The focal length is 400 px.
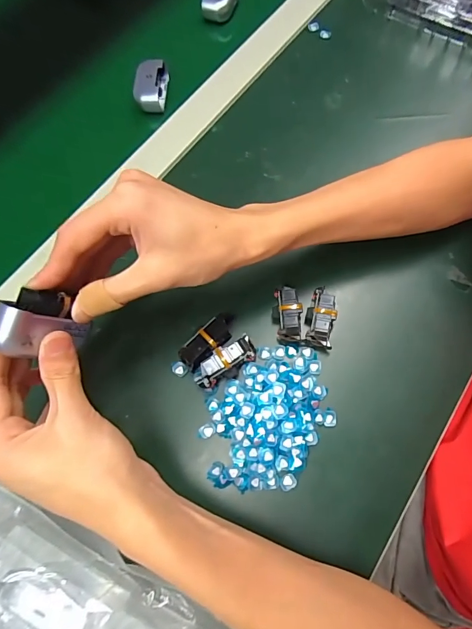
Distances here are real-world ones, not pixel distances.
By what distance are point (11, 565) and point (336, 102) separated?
49.7cm

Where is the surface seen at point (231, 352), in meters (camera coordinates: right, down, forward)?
(-0.001, 0.031, 0.326)

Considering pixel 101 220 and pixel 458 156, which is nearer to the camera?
pixel 101 220

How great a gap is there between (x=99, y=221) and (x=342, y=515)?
256 mm

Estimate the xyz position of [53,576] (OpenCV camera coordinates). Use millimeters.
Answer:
(-113, 166, 272)

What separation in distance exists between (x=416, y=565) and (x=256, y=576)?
10.80 inches

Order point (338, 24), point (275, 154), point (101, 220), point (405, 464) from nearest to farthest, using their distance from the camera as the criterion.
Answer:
point (101, 220) → point (405, 464) → point (275, 154) → point (338, 24)

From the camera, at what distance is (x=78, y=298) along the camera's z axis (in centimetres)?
26.3

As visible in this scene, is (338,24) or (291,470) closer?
(291,470)

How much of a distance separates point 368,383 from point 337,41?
41.2cm

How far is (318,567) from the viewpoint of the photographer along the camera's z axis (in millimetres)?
259

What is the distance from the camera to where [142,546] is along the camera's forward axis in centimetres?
23.1

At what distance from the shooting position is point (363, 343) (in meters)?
0.339

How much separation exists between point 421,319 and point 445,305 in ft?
0.087

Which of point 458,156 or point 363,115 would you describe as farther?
point 363,115

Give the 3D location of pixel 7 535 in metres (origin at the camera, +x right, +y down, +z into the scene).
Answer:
(-0.146, 0.144, 0.283)

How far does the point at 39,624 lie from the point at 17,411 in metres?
0.131

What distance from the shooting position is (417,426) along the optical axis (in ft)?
0.983

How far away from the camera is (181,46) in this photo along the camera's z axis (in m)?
0.513

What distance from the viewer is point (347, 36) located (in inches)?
18.36

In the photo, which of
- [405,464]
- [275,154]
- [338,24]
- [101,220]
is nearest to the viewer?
[101,220]

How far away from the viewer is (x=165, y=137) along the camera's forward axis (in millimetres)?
422

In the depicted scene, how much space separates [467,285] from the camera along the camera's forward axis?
34.3cm
